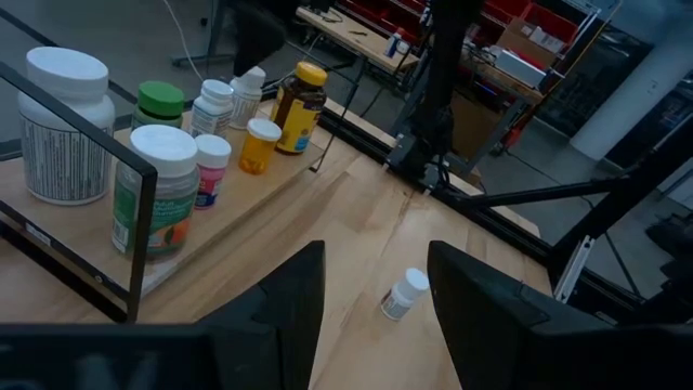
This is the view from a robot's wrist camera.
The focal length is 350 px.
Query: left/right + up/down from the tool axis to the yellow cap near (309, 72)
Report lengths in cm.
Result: 7 centimetres to the left, then 5 centimetres up
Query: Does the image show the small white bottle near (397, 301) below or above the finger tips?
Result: below
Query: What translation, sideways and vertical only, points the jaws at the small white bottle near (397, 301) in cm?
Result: 5 centimetres to the right, then 22 centimetres down
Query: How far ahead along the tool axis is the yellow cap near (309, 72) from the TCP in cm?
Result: 43 centimetres
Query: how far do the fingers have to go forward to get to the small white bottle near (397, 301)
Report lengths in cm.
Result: 28 centimetres
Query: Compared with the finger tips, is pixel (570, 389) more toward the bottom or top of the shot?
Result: bottom
